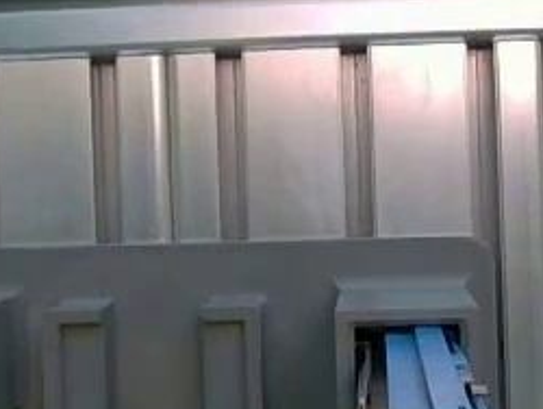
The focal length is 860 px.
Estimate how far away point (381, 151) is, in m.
0.270
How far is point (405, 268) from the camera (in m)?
0.262
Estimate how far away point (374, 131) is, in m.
0.270
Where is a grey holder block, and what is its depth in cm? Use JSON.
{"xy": [233, 379], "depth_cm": 25.6}
